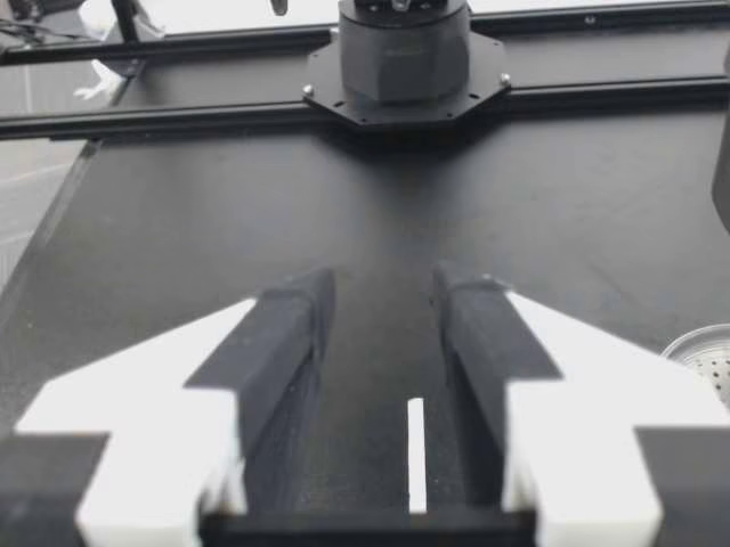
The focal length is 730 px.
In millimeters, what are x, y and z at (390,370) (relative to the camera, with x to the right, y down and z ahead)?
(19, 56, 472)

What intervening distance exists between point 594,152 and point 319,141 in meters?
0.249

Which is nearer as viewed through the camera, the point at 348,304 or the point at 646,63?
the point at 348,304

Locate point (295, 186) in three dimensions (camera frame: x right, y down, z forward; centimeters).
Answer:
(-5.7, -8.5, 63.3)

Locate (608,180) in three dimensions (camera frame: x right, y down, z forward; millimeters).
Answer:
(207, -87, 608)

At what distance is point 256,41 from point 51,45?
0.243 m

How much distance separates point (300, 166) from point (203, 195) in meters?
0.090

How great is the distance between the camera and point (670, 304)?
49.8 centimetres

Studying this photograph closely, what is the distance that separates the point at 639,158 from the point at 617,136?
0.129 feet

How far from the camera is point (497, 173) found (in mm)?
626

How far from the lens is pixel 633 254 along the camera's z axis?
538 mm

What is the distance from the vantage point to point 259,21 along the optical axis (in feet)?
2.861

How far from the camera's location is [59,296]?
54.5cm

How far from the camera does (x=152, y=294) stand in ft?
1.774

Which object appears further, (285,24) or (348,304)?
(285,24)

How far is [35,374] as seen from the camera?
1.603 ft

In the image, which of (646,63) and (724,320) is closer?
(724,320)

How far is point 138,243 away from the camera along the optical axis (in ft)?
1.927

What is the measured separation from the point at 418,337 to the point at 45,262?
30.6 centimetres

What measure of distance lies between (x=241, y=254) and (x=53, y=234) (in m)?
0.168

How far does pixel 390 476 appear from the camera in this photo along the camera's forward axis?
415 millimetres
